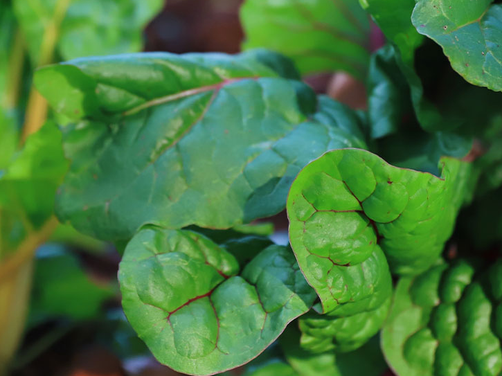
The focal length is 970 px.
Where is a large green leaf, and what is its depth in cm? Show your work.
Location: (185, 138)
Endpoints: (64, 147), (356, 123)
Apparent span = sqrt((356 - 64)**2 + (147 - 123)**2) = 293 px
Actual span ~ 11.7 cm
Distance = focal length * actual span / apparent span = 970 * 11.7 / 293 = 38.7 cm
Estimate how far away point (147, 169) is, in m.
0.381
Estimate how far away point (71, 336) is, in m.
0.592
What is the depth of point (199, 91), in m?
0.394
